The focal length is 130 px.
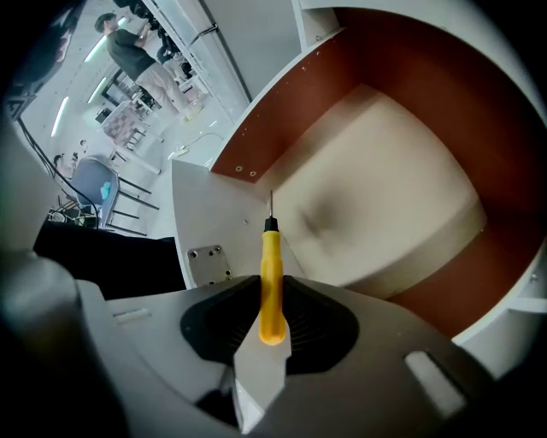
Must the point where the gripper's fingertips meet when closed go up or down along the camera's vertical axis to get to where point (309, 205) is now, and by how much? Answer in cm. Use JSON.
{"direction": "up", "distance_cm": 6.6}

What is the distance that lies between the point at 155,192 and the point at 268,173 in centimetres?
200.2

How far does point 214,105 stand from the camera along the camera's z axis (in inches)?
45.01

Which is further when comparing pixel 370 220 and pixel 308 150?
pixel 308 150

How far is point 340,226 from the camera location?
15.3 cm

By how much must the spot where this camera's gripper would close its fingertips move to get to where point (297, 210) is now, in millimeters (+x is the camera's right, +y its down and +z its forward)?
(41, -60, 80)

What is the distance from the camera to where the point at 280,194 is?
7.97 inches

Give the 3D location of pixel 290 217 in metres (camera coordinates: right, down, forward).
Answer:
(0.024, 0.005, 0.194)

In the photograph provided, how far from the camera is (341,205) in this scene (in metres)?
0.152

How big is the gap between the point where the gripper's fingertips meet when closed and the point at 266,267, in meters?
0.007

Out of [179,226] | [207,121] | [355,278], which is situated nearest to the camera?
[179,226]

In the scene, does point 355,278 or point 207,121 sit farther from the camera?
point 207,121

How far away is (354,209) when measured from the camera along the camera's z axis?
0.143 meters

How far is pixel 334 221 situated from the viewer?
0.157 m

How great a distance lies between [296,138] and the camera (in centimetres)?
17.8

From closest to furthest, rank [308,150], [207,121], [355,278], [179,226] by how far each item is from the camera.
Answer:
[179,226], [355,278], [308,150], [207,121]

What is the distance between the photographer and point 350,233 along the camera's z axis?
14.6 centimetres

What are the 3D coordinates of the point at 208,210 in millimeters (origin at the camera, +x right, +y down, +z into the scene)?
(-76, -4, 139)

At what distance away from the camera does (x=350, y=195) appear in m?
0.145

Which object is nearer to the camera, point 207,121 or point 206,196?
point 206,196

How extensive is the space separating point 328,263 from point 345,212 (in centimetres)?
7.2

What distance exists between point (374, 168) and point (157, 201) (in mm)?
2071

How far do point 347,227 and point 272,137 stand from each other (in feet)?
0.516

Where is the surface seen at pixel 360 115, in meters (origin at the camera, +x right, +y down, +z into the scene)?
(0.115, -0.132, 0.128)

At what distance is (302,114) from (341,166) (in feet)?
0.292

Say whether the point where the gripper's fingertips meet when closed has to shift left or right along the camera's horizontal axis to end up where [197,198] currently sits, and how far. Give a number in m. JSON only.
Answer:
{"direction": "left", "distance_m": 0.084}
